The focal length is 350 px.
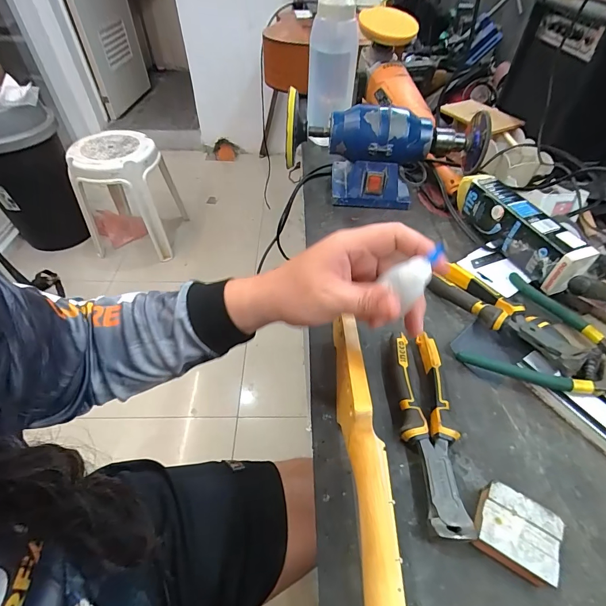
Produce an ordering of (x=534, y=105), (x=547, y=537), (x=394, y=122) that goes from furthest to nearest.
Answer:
1. (x=534, y=105)
2. (x=394, y=122)
3. (x=547, y=537)

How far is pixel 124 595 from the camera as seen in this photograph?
32.7 cm

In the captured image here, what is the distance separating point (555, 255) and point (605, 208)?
0.253 m

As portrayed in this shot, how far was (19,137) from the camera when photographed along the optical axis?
1342 mm

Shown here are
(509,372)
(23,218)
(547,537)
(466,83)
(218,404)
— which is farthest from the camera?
(23,218)

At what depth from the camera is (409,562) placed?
0.287 meters

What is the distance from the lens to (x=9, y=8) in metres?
1.951

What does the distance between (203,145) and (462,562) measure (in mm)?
2492

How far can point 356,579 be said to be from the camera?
27.5cm

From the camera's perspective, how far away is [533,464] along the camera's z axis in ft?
1.106

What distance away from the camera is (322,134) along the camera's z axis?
58.7cm

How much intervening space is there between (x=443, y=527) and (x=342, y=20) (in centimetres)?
76.7

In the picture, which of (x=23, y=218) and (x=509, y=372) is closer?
(x=509, y=372)

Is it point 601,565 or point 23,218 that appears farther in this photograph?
point 23,218

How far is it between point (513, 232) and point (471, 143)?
192mm

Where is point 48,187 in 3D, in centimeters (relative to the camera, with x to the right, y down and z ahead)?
(-103.5, -47.2, 147.0)

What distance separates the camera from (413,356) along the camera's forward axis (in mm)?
421

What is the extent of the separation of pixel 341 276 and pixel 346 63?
60.5 cm

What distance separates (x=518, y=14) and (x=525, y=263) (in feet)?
2.888

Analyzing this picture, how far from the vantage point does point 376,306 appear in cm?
26.2

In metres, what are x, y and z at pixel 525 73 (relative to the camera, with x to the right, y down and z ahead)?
(0.457, -0.472, 0.706)

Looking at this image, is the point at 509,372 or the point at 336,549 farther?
the point at 509,372

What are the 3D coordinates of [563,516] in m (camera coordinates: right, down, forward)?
(0.234, 0.191, 0.310)
